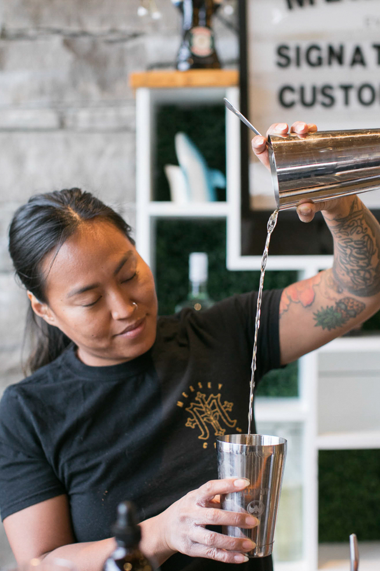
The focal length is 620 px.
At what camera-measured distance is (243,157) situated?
5.86ft

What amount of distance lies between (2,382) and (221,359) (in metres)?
1.13

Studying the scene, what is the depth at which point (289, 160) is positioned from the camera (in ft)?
2.71

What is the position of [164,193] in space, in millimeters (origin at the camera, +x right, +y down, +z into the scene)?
(-82, -300, 2017)

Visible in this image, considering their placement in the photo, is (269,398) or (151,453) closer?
(151,453)

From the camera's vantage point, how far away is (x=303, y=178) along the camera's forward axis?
2.74 ft

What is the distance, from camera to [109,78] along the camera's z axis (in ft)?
6.74

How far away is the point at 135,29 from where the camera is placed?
2.05m

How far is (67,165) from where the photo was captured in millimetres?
2066

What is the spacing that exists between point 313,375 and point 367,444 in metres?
0.25

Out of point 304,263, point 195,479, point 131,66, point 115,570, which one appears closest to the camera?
point 115,570

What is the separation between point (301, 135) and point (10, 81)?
4.96 feet

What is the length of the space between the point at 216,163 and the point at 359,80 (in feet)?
1.64

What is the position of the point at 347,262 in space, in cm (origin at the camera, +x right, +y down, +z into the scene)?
(28, -4, 111)

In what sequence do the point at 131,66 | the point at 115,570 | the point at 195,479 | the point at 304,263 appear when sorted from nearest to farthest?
the point at 115,570, the point at 195,479, the point at 304,263, the point at 131,66

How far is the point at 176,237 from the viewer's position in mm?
2036

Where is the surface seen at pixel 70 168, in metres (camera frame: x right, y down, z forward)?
(-0.40, -0.39, 2.07)

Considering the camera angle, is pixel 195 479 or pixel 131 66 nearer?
pixel 195 479

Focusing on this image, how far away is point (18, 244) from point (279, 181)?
55 cm

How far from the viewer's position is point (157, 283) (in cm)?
202

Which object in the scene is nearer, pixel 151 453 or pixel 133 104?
pixel 151 453

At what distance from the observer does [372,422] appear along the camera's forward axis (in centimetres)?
199

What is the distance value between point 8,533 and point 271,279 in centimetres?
121
